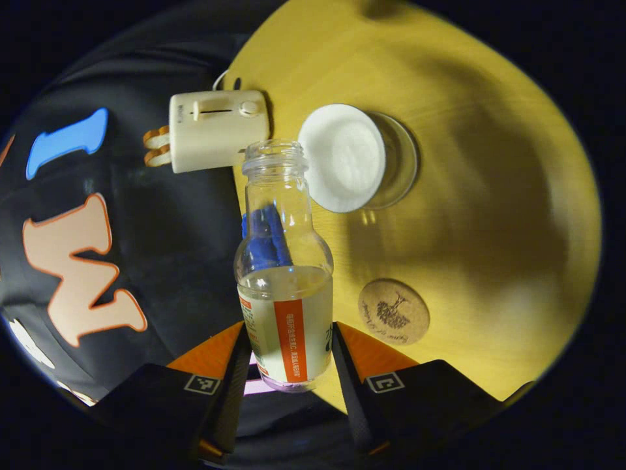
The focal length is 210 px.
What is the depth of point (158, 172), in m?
0.410
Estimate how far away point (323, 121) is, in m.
0.148
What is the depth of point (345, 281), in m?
0.250
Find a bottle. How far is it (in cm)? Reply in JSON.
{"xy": [283, 266], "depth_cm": 9.9}
